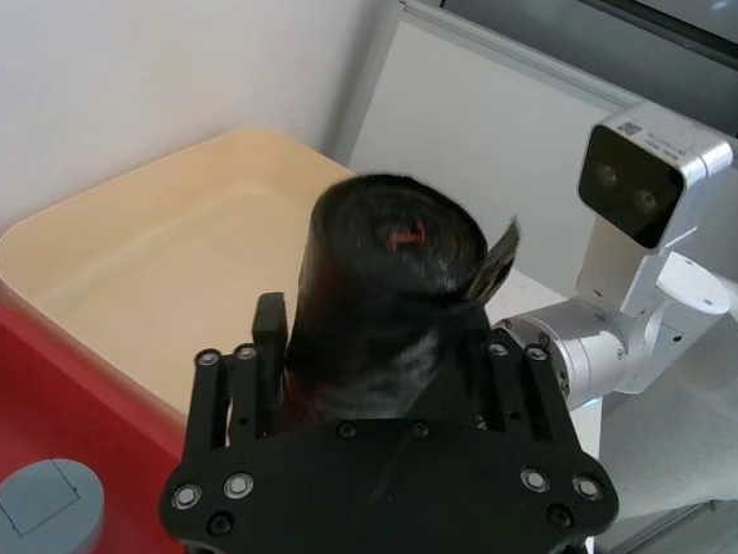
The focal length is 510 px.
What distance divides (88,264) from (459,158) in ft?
2.368

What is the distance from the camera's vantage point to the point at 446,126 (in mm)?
968

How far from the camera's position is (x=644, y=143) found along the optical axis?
17.0 centimetres

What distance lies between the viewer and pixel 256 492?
0.104 metres

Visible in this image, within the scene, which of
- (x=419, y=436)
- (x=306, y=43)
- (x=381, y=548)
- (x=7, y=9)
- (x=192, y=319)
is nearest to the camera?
(x=381, y=548)

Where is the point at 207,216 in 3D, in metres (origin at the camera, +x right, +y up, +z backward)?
(-0.191, 0.071, -0.592)

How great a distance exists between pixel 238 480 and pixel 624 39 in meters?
1.219

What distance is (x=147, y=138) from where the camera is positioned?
1.595ft

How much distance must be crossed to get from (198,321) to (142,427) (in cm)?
18.9

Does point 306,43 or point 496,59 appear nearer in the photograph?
point 306,43

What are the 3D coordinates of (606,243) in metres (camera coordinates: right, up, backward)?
(0.105, 0.015, -0.226)

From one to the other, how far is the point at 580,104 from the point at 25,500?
92.5 cm

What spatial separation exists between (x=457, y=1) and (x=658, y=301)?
1.068 meters

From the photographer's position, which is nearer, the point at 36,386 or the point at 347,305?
the point at 347,305

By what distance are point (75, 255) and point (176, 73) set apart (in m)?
0.197

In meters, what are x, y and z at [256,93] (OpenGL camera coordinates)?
(-0.146, 0.238, -0.647)

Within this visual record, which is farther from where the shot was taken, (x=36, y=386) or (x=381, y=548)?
(x=36, y=386)

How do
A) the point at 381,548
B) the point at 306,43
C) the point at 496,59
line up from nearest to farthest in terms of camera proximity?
the point at 381,548, the point at 306,43, the point at 496,59

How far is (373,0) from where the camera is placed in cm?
86.1

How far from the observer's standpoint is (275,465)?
0.360 feet

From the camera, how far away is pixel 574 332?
251mm

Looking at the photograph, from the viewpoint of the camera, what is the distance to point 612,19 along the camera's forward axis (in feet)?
3.410

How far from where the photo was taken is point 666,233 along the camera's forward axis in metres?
0.180
